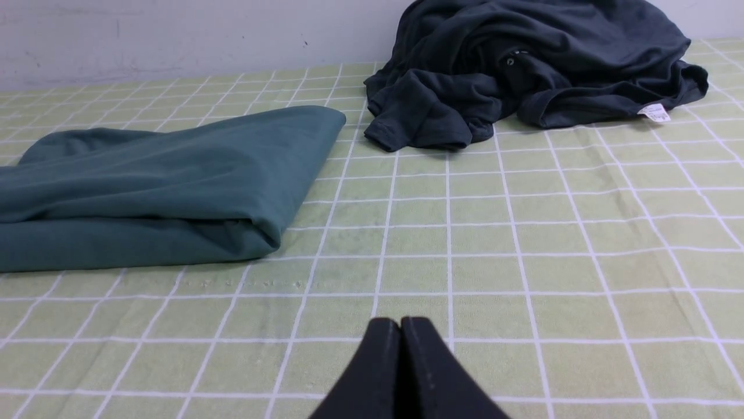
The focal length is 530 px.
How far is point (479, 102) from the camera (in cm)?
53.2
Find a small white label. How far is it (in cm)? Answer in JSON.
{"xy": [654, 111], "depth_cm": 50.9}
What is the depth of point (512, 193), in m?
0.43
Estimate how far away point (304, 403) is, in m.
0.28
